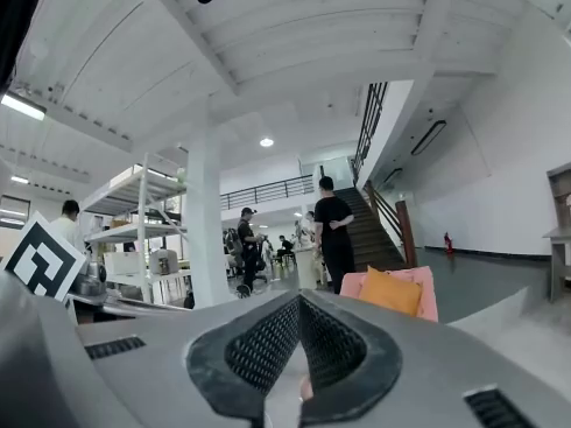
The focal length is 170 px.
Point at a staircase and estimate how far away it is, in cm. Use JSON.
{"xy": [374, 250], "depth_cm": 354.6}
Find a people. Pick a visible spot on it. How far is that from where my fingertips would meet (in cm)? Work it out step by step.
Where the fingertips would meet: at (289, 285), depth ≈ 10.7 cm
People: at (333, 215), depth ≈ 222.5 cm
Ahead = object depth - fingertip depth = 222.5 - 10.7 = 211.8 cm
Right of the fingertips ≈ 44.3 cm
Down from the fingertips ≈ 9.7 cm
Straight-line distance = √(ahead² + right² + down²) = √(211.8² + 44.3² + 9.7²) = 216.6 cm
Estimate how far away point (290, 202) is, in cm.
759.2
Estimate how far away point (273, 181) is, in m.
8.054
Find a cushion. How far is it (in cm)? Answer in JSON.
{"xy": [385, 290], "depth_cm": 93.2}
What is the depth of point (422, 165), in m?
3.857
